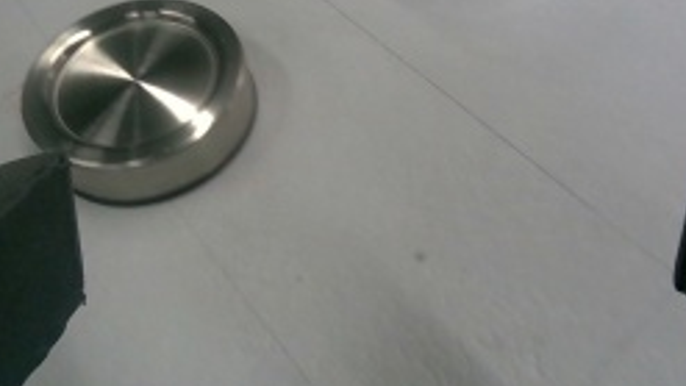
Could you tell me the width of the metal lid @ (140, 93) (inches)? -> 2.6 inches
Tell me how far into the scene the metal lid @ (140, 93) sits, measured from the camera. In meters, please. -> 0.189 meters
